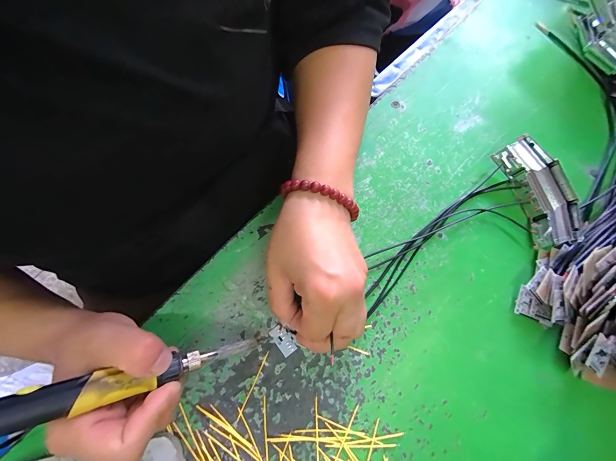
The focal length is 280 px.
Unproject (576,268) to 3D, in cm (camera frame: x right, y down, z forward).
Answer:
(21.1, 3.0, 22.2)

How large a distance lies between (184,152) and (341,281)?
0.218 metres

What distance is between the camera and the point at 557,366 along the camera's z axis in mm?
224

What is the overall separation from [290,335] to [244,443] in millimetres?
84

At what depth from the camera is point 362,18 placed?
0.791ft

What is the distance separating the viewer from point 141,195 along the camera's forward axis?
29.2 centimetres

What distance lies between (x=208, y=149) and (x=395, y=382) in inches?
11.03

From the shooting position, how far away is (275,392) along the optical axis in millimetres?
227

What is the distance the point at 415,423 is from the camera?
215 mm

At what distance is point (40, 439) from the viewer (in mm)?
223

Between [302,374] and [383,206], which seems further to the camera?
[383,206]

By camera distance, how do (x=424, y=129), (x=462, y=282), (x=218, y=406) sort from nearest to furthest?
(x=218, y=406) < (x=462, y=282) < (x=424, y=129)

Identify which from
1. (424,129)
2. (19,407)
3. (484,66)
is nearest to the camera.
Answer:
(19,407)

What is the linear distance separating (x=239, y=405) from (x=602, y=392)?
0.280 meters

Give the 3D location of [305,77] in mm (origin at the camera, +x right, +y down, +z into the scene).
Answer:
(-2, -136, 249)

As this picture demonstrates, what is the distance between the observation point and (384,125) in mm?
303

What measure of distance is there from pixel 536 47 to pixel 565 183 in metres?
0.208

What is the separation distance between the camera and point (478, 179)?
0.275 m

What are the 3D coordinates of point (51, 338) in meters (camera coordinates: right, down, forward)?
(-0.172, 0.073, 0.189)

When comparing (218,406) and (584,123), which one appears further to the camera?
(584,123)

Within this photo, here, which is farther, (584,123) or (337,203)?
(584,123)

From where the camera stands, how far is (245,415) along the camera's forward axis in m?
0.222

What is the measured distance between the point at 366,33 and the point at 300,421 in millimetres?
330
